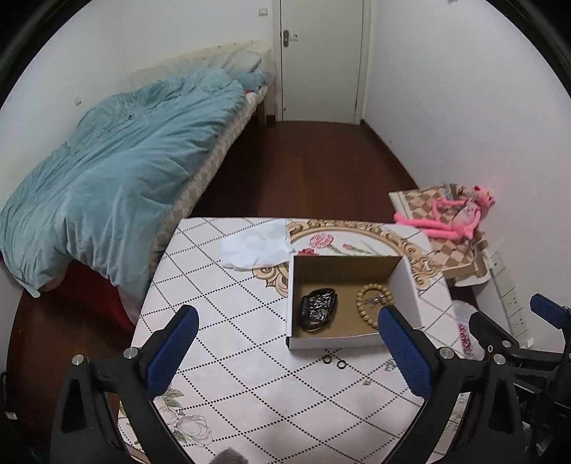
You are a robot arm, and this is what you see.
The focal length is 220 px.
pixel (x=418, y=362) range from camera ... 0.064 meters
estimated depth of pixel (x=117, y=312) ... 0.407 meters
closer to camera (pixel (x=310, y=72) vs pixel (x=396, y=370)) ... pixel (x=396, y=370)
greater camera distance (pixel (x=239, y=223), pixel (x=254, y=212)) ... pixel (x=254, y=212)
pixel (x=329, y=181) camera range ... 1.340 meters
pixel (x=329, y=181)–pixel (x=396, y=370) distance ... 1.236 meters
